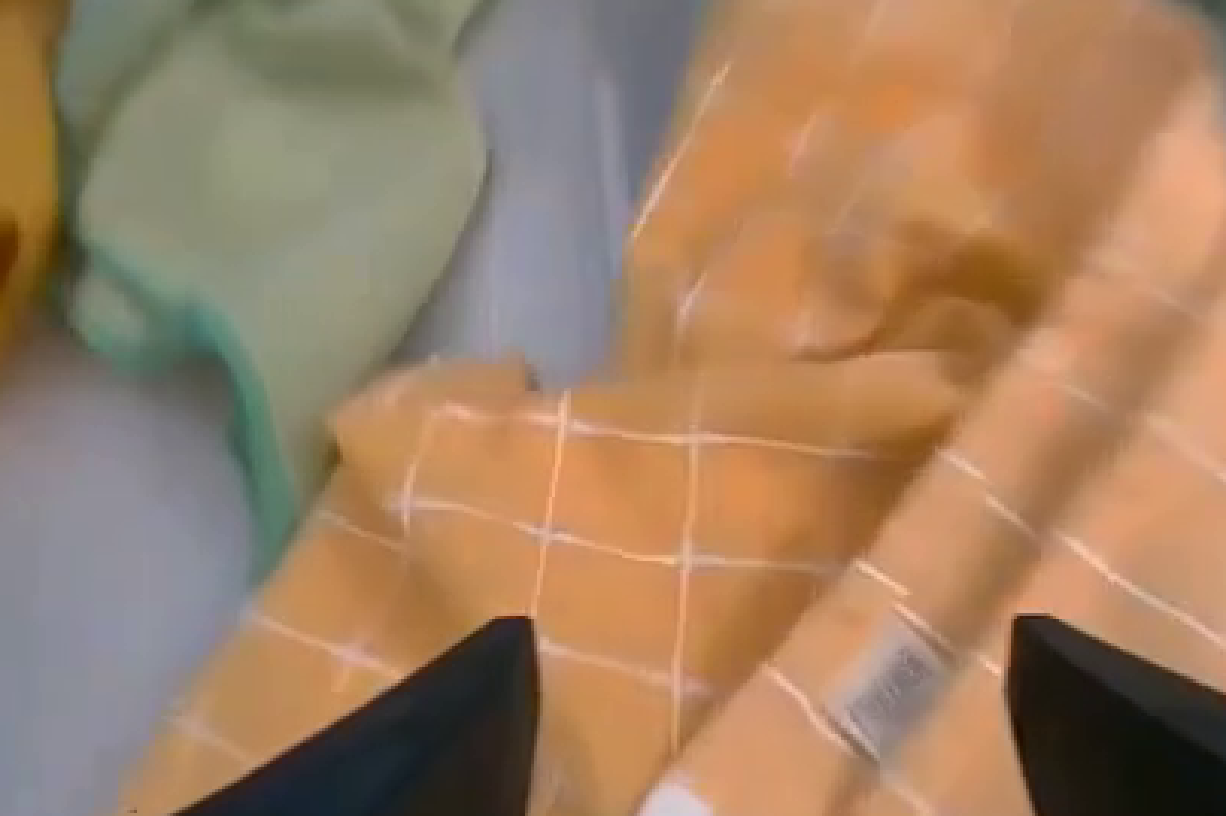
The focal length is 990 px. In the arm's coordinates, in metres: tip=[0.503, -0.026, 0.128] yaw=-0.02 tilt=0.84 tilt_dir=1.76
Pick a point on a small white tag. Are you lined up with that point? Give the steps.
Small white tag: at (896, 684)
Spot straight below the gripper: (847, 807)
Offset right in the image ~ 0.011 m
Offset up in the image ~ 0.025 m
Image right, in the arm's axes = (cos(yaw), sin(yaw)) = (cos(-0.02), sin(-0.02)) = (1.000, -0.020)
Image up, in the arm's axes = (-sin(yaw), cos(yaw)) = (0.020, 1.000)
Move = offset right * image right + offset up * image up = 0.011 * (1.000, -0.020) + 0.025 * (0.020, 1.000) = (0.011, 0.025) m
Target = tip + move = (0.503, -0.026) + (0.011, 0.025) = (0.514, -0.001) m
Length of the move = sqrt(0.011**2 + 0.025**2) = 0.027 m
Lined up (within 0.02 m)? 0.027 >= 0.02, so no
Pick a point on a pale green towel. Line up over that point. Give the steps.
Pale green towel: at (277, 162)
Spot straight below the gripper: (847, 807)
Offset right in the image ~ -0.168 m
Offset up in the image ~ 0.202 m
Image right, in the arm's axes = (cos(yaw), sin(yaw)) = (cos(-0.02), sin(-0.02)) = (1.000, -0.020)
Image up, in the arm's axes = (-sin(yaw), cos(yaw)) = (0.020, 1.000)
Move = offset right * image right + offset up * image up = -0.168 * (1.000, -0.020) + 0.202 * (0.020, 1.000) = (-0.164, 0.205) m
Target = tip + move = (0.503, -0.026) + (-0.164, 0.205) = (0.339, 0.179) m
Length of the move = sqrt((-0.164)**2 + 0.205**2) = 0.263 m
Lined up before the move (within 0.02 m)? 0.263 >= 0.02, so no
